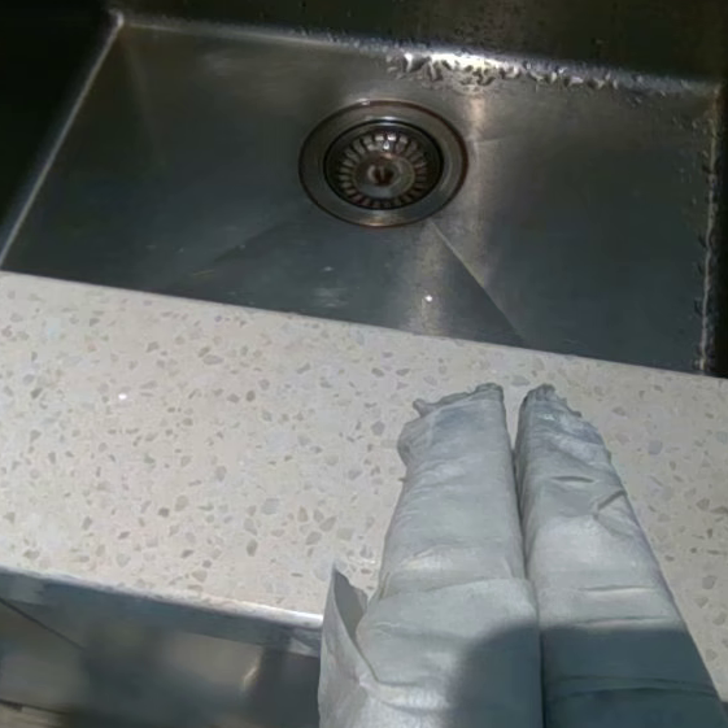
1. Before I do anything, I need to know how wide the drain strainer is. No need to be exact.
roughly 117 mm
2. What is the distance between the camera and the drain strainer? No need to be exact.
roughly 602 mm
